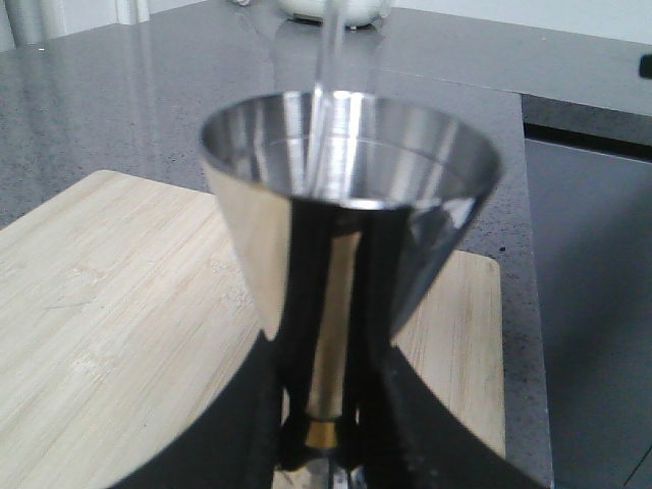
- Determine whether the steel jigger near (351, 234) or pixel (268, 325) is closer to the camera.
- The steel jigger near (351, 234)
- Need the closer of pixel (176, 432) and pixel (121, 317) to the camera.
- Pixel (176, 432)
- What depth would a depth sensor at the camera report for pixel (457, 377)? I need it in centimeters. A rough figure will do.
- 23 cm
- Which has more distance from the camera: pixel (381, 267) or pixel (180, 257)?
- Pixel (180, 257)
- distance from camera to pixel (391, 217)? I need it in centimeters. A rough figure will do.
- 6 cm
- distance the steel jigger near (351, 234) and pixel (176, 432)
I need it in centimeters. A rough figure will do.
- 16 cm
